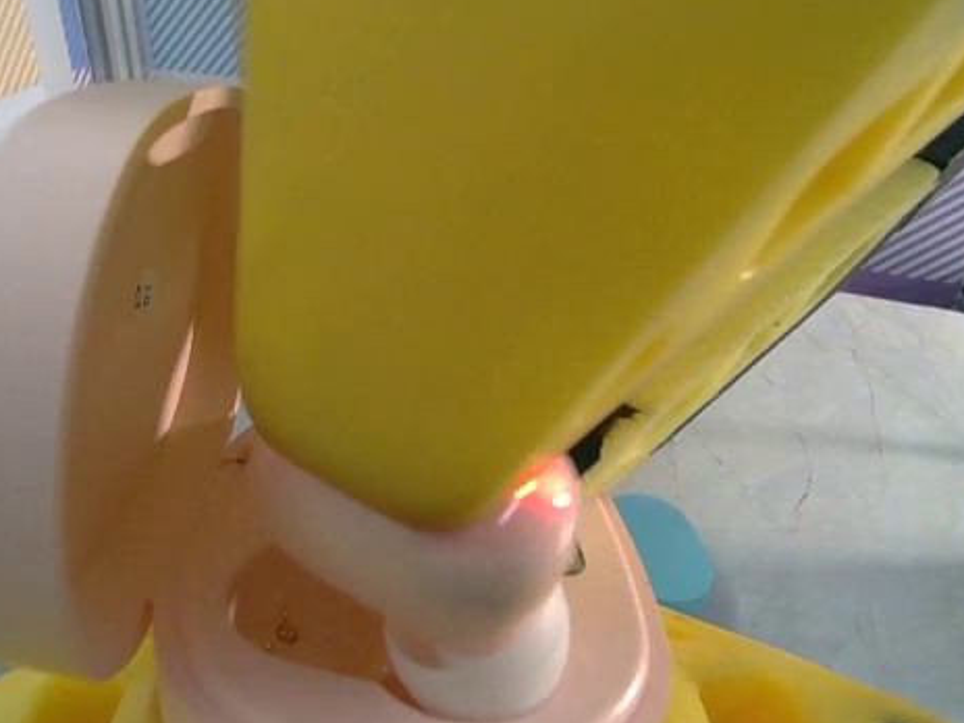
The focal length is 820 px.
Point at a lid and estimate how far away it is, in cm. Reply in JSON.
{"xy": [46, 395], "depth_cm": 3.9}
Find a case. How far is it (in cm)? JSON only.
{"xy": [628, 665], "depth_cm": 5.4}
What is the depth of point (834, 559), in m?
0.359
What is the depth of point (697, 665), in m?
0.065
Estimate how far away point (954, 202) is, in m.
0.582
